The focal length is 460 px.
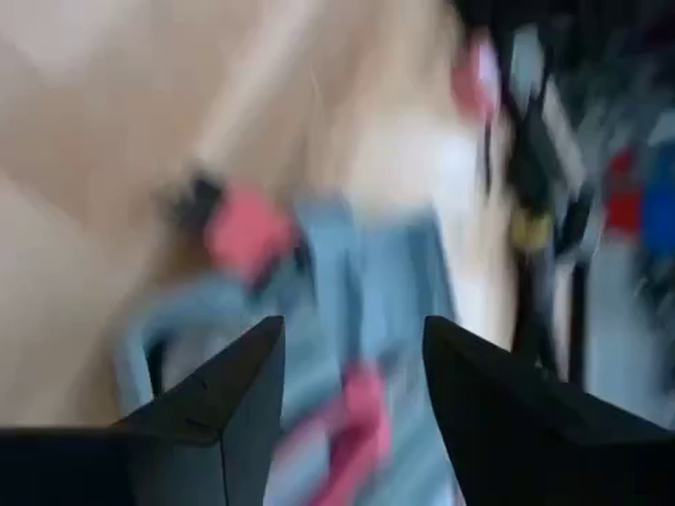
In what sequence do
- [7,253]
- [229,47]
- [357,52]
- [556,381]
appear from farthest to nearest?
[357,52] > [229,47] > [7,253] > [556,381]

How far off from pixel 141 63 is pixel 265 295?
0.098 meters

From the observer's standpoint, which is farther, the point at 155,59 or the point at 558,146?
the point at 558,146

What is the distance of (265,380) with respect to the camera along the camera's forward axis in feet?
0.257

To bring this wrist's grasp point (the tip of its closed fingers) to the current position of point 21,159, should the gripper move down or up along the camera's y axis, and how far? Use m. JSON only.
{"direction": "up", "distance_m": 0.047}

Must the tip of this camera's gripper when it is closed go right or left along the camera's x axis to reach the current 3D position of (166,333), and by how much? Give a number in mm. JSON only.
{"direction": "left", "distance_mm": 61}

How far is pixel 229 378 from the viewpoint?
0.231ft

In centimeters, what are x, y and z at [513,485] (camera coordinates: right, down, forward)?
(2.6, 3.5, 6.9)

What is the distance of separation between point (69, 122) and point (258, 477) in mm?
125

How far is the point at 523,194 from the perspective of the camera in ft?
1.605

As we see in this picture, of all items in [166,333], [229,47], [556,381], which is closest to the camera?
[556,381]

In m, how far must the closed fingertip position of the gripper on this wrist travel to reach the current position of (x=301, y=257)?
0.089

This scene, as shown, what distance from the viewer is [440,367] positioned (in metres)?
0.094

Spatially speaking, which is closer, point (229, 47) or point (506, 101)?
point (229, 47)

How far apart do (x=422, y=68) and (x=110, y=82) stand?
25.7 cm

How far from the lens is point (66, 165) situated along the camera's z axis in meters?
0.138

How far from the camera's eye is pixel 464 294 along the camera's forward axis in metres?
0.371

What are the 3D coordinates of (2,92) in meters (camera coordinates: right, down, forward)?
(-0.098, -0.047, 0.126)

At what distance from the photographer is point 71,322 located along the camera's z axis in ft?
0.439

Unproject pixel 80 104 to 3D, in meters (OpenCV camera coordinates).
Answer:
(-0.084, -0.049, 0.144)

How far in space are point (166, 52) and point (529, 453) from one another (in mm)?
177

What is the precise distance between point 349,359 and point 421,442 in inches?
3.03

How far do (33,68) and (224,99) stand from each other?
0.075 metres

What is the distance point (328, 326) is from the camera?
20.7 centimetres

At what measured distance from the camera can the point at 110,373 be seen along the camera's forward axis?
0.142m

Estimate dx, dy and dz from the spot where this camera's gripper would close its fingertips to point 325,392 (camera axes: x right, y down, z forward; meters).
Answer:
(-0.010, 0.042, 0.090)

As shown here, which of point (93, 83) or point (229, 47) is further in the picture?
point (229, 47)
